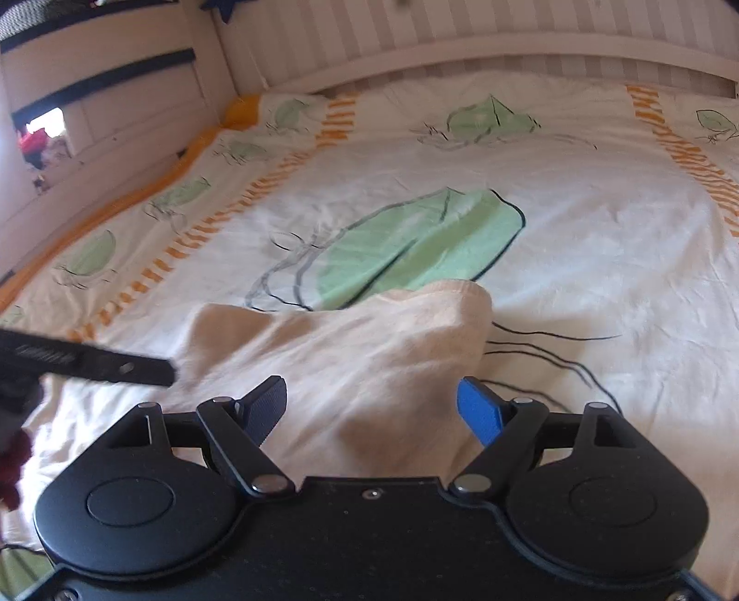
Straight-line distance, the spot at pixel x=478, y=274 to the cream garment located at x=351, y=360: 5 in.
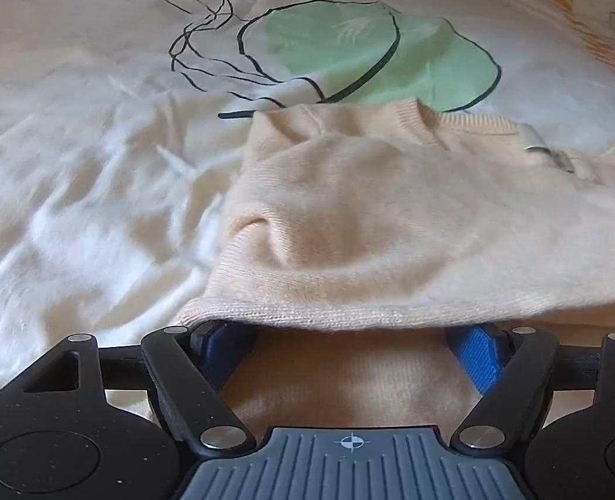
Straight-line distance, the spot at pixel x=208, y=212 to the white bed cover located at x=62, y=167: 3 in.
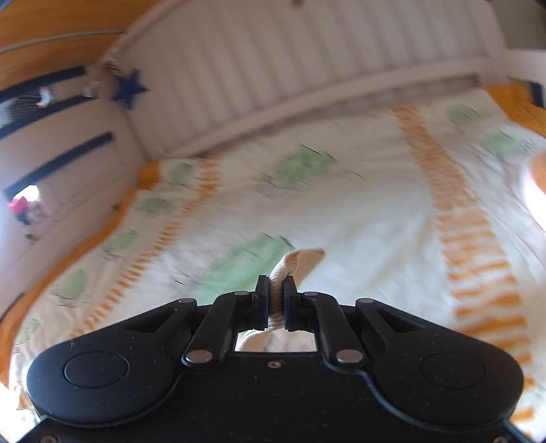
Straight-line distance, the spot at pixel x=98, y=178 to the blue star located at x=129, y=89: 21 in.
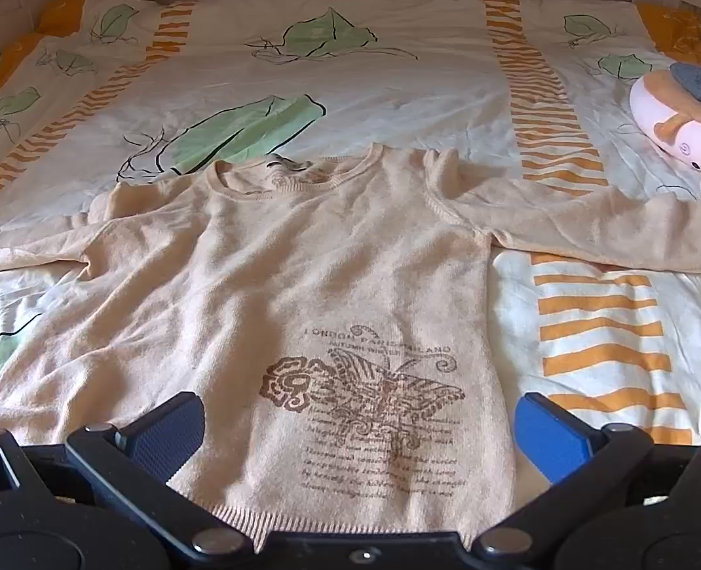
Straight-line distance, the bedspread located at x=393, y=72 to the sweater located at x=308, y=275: 22 in.
